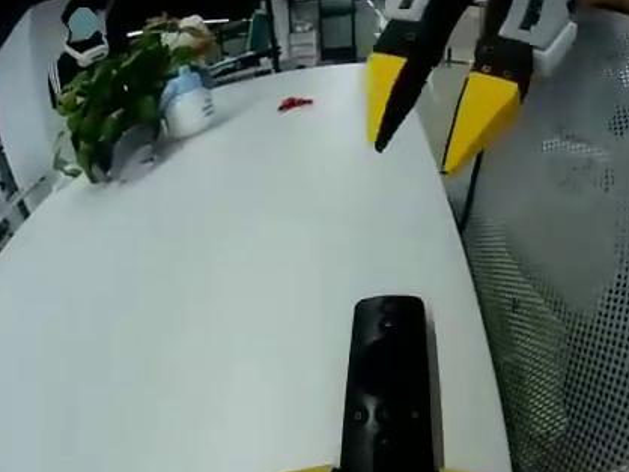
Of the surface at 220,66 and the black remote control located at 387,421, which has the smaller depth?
black remote control located at 387,421

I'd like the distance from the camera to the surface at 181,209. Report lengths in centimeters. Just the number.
33.6

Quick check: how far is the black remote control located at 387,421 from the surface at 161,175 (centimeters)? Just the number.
47.7

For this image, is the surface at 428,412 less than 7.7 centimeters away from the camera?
Nope

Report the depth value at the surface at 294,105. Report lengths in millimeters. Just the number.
618

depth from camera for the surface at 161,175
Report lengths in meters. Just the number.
0.458

